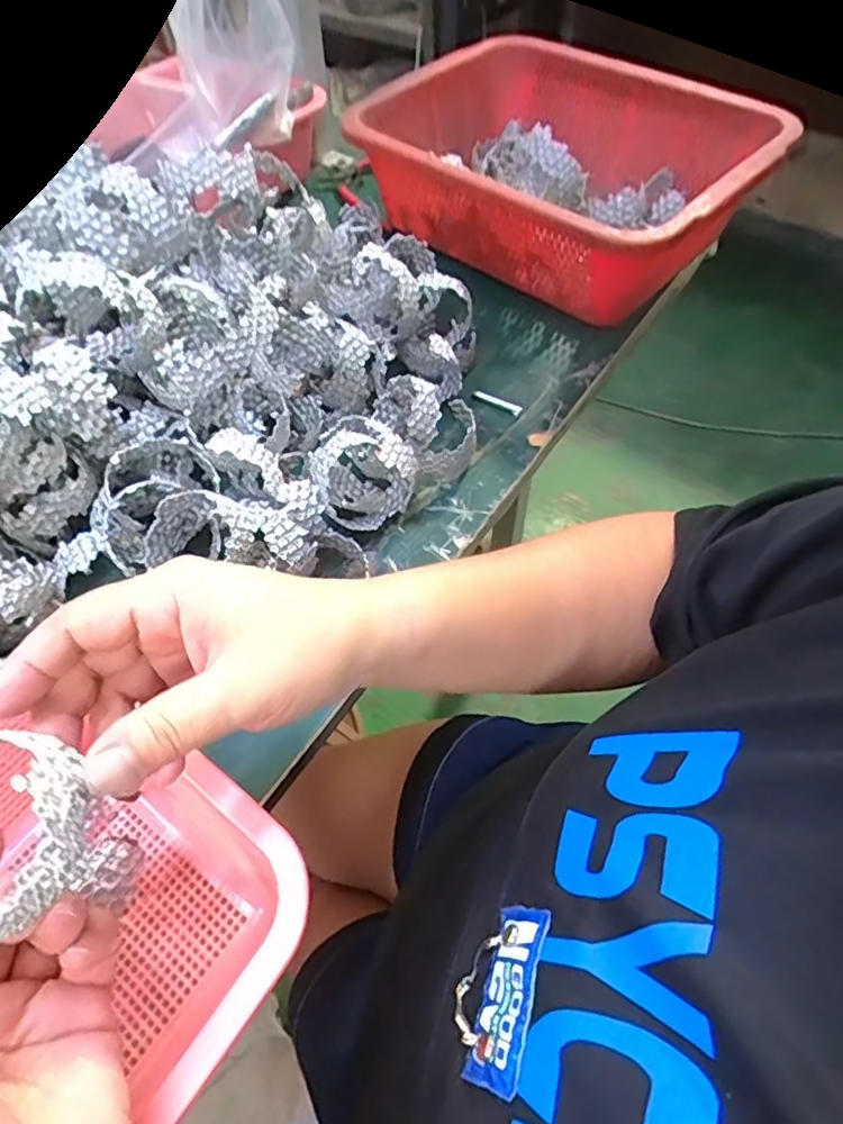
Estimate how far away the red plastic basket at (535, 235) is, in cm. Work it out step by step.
Opposite edges: (386, 84), (710, 244)
True size ≈ 33.3 cm
Apparent size = √((710 - 386)² + (244 - 84)²) = 361 px
Focal length ≈ 630 px
Distance from the camera = focal length · true size / apparent size = 630 · 33.3 / 361 = 58.1 cm
